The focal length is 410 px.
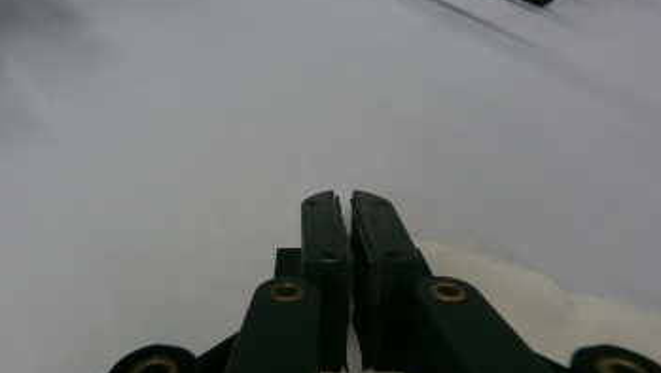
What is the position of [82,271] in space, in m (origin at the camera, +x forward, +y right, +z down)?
(0.158, -0.100, 0.034)

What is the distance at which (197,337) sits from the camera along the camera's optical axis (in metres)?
0.140

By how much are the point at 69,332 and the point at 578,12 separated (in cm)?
26.4

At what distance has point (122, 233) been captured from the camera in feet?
0.544

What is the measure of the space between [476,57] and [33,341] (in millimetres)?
221

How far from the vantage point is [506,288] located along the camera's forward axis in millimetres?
91

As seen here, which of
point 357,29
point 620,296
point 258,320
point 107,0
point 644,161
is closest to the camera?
point 258,320

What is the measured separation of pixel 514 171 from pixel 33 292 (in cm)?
19.5

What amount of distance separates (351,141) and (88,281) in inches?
4.77

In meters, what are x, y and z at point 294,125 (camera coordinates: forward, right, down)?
(0.187, -0.017, -0.027)

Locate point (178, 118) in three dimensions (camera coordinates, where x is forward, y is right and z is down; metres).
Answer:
(0.198, -0.074, -0.033)

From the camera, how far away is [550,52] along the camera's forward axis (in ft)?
0.639

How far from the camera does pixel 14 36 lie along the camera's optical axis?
0.826 feet

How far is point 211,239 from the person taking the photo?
0.160 metres

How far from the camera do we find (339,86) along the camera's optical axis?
0.197 meters

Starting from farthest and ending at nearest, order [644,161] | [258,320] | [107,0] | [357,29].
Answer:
[107,0] > [357,29] > [644,161] > [258,320]

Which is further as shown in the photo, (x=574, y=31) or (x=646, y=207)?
(x=574, y=31)

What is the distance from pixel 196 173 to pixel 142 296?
5.6cm

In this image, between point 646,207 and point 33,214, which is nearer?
point 646,207

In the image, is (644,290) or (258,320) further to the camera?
(644,290)

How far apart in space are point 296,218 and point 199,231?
1.56 inches

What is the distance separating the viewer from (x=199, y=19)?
238 millimetres

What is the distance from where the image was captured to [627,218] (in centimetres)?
14.9
